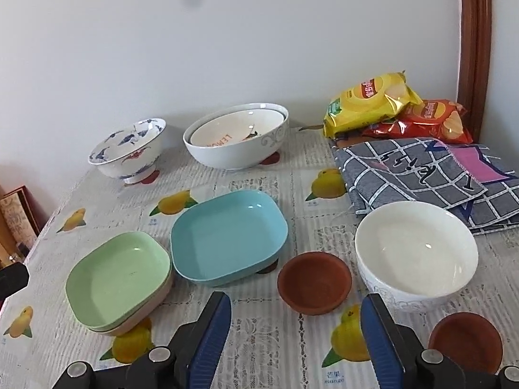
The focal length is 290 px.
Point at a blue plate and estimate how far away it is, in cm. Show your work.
Location: (228, 236)
Endpoints: (172, 257), (284, 218)
Size in pixels = sqrt((284 - 172)^2 + (257 - 218)^2) = 119 px
Real size: about 14.4 cm
Distance from the camera = focal length * real size / size in pixels = 290 * 14.4 / 119 = 35.1 cm
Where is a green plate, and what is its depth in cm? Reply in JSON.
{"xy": [109, 283], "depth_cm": 32.2}
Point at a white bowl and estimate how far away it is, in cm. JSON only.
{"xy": [128, 154], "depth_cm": 44.0}
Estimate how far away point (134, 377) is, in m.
0.06
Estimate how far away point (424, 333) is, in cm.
24.8
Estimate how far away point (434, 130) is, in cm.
44.1
